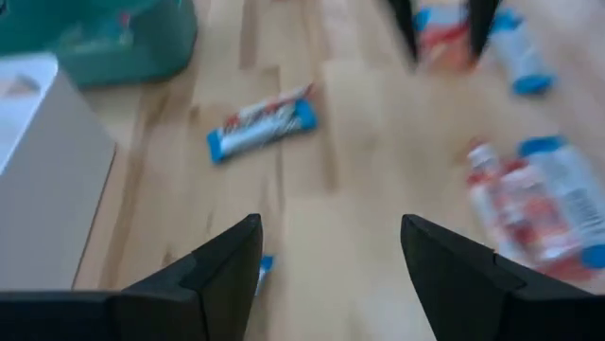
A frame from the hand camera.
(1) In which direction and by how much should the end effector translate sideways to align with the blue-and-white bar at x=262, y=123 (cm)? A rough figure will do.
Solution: left 5 centimeters
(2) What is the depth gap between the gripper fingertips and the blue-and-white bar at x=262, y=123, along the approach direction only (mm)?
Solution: 164 millimeters
